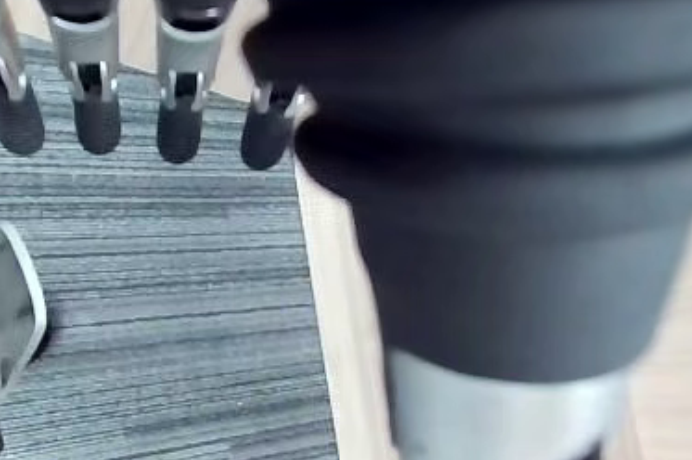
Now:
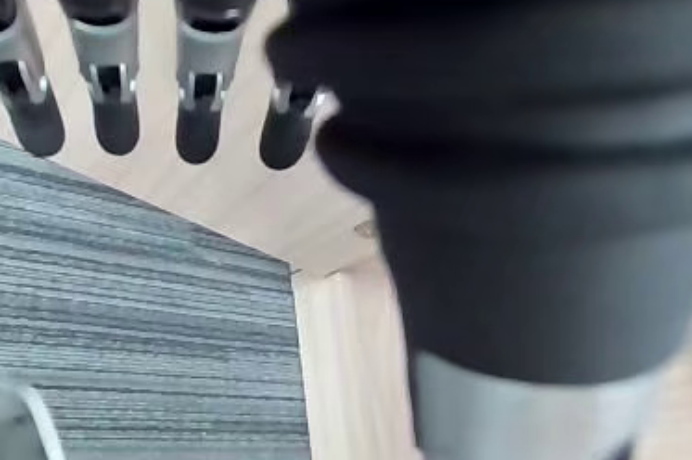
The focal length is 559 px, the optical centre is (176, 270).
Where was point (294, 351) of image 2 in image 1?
[293, 200]
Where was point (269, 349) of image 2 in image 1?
[269, 201]
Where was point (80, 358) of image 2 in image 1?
[86, 228]
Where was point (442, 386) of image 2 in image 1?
on the gripper
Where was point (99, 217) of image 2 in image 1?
hidden
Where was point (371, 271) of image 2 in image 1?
hidden
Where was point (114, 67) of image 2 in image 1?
on the gripper
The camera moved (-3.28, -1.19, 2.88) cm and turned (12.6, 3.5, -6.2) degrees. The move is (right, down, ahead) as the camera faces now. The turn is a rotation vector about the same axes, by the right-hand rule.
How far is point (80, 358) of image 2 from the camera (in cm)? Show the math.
Match in image 1: (86, 228)
Lens distortion: small
Without the rotation = (86, 228) rotated by (-12.6, -3.5, 6.2) degrees = (48, 340)
Parallax in x = 48 - 80 = -32 px
Pixels from centre = 48 - 176 = -128 px
Depth = (focal length · move right - pixels from centre · move ahead) / parallax = (559 · (-3.28) - (-128) · 2.88) / (-32) = (-1833.52 - (-368.64)) / (-32) = -1464.88 / (-32) = 45.8 cm
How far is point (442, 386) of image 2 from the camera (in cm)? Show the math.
Match in image 1: it moves with the camera, so can't triangulate
Depth by eye ≈ 4.7 cm
